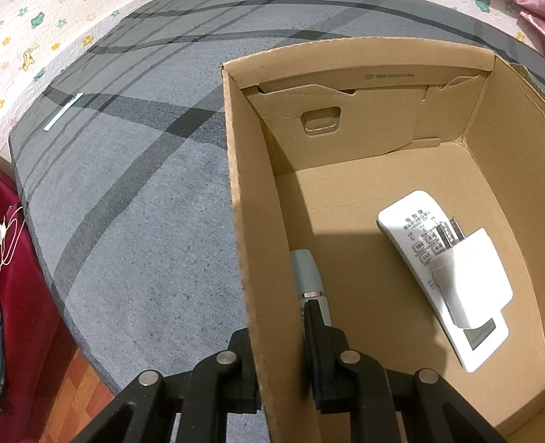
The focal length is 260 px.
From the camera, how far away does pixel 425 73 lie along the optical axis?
14.1cm

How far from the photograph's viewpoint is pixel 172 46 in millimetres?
538

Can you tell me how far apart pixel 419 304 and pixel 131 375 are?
0.24 m

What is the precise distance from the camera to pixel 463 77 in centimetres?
13.9

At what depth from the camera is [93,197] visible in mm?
279

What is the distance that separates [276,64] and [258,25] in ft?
1.68

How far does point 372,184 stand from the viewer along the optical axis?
207 millimetres

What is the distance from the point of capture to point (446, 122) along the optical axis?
186mm

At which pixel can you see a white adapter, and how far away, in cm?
(473,280), 11.0 cm

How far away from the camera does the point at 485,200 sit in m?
0.18

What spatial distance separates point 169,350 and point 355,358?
15.8 cm

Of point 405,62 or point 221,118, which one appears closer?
point 405,62

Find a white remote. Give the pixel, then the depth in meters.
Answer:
(414,230), 0.155 meters

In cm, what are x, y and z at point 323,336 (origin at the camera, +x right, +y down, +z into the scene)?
(1.9, 4.2, 8.7)

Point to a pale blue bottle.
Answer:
[309,271]

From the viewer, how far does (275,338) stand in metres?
0.08

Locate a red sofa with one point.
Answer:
(22,315)

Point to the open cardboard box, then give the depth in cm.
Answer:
[249,221], 8.9 cm

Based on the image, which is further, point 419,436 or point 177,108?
point 177,108

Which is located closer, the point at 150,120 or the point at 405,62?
the point at 405,62

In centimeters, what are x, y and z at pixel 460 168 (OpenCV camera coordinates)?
(18.1, -5.6, 19.6)

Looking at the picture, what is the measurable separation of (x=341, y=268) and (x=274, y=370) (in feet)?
0.41
